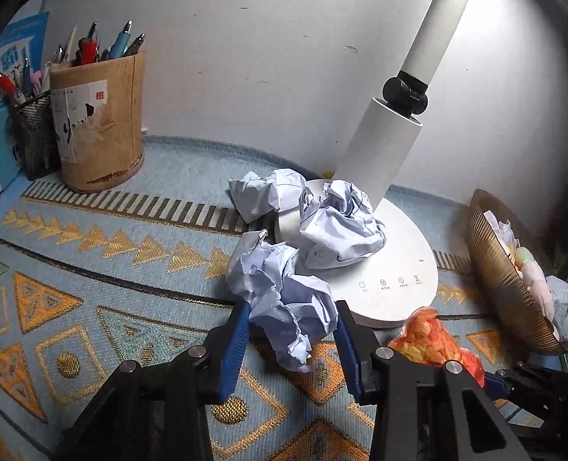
The camera sees the surface at (426, 233) at a depth of 10.2 in.
Seen from the camera, the surface at (111, 213) lies at a depth of 6.4 in.
Along the camera's viewing axis, the surface at (231, 162) is 9.7 in out.
